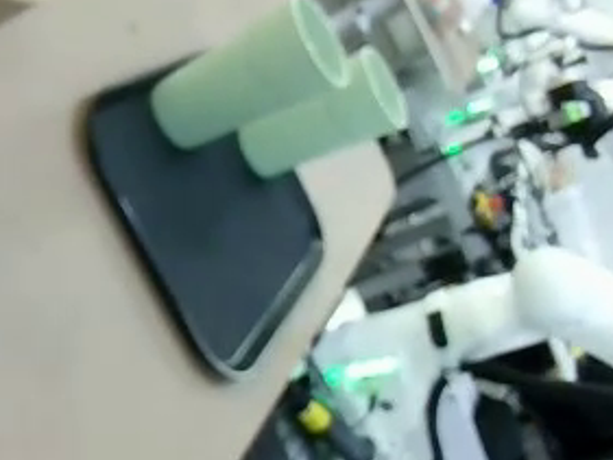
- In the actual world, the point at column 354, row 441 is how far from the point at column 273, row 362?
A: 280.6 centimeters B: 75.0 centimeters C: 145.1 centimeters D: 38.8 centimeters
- D
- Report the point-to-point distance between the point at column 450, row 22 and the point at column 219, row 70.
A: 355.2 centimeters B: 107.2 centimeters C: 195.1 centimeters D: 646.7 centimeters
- C
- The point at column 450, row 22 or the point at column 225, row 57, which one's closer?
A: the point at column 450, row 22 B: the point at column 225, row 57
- B
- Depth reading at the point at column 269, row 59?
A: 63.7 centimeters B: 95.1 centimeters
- A
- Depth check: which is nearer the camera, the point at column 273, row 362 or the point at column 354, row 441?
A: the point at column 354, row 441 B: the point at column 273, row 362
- B
